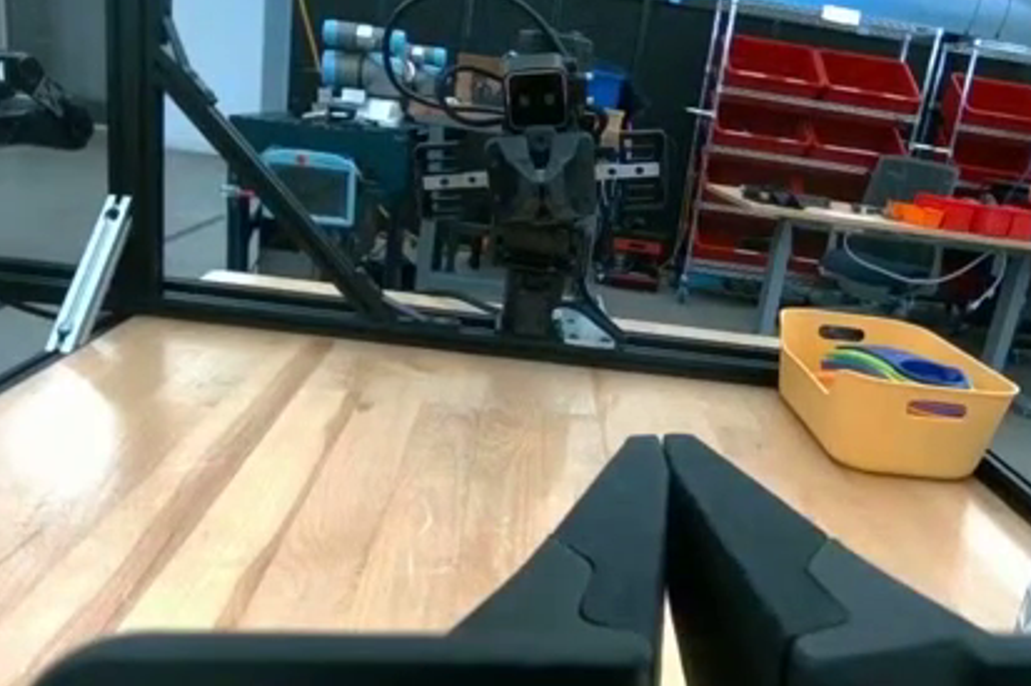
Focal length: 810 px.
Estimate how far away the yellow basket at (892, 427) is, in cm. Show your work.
Real span ≈ 18.2 cm
Opposite edges: (780, 381), (1005, 413)
Apparent span = √((1005 - 780)² + (413 - 381)²) = 227 px
Depth = focal length × real span / apparent span = 810 × 18.2 / 227 = 64.9 cm
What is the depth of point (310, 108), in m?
3.057
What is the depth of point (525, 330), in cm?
76.1
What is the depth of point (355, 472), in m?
0.505
